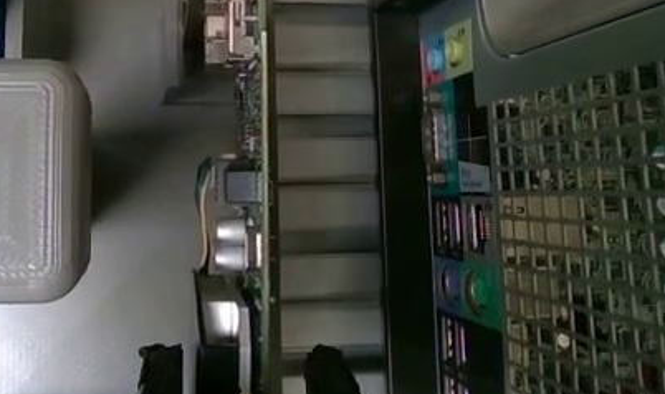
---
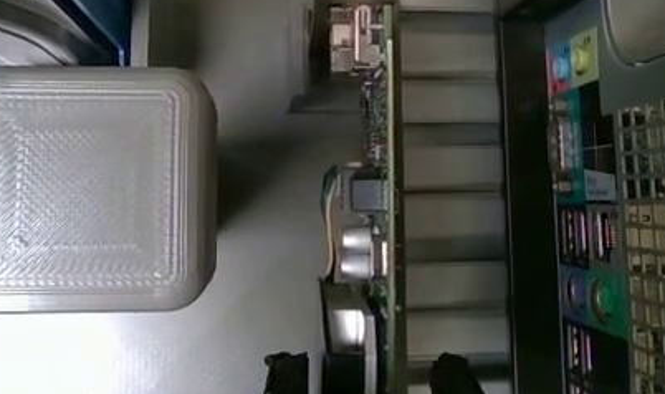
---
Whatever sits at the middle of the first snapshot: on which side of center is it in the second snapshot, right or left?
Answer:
right
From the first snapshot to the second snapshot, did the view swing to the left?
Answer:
yes
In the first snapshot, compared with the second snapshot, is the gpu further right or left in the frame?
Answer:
left
